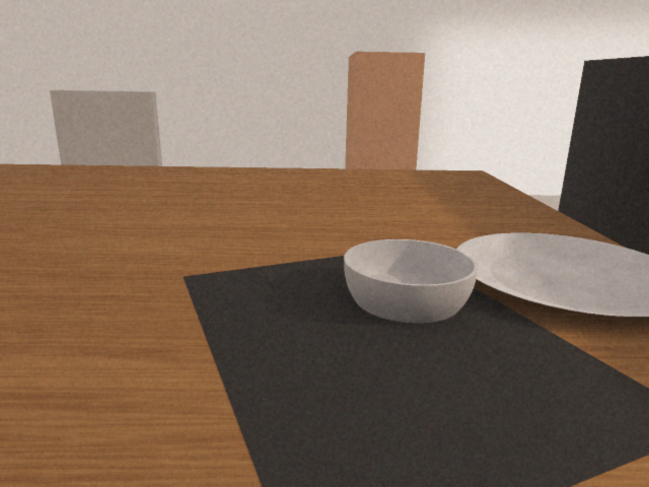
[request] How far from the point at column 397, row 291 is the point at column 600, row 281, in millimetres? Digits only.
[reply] 246
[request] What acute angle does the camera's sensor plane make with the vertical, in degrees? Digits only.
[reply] 19
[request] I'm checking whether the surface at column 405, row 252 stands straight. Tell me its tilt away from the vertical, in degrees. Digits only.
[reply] 7
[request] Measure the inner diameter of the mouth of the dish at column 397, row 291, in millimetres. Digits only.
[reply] 116
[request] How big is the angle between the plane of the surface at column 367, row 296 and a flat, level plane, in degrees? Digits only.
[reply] 75
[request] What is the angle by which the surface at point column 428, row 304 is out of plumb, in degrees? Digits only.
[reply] 12
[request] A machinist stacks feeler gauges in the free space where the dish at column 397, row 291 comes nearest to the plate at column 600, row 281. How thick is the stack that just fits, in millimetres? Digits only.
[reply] 7
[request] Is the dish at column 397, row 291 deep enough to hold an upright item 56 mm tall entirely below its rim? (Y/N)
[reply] N
